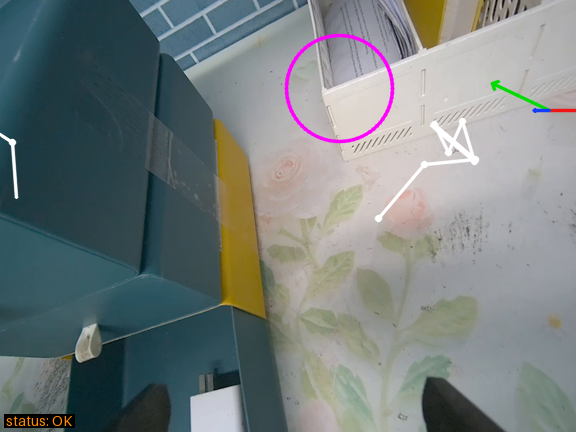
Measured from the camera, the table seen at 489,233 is 236mm away.
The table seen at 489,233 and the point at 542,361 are 93mm apart.
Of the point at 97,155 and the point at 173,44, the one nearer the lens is the point at 97,155.
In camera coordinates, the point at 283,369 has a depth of 250mm.
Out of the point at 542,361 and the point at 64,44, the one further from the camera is the point at 542,361.
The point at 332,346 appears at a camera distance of 243mm.
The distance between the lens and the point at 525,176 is 245mm.
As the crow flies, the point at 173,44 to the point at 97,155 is 527mm.
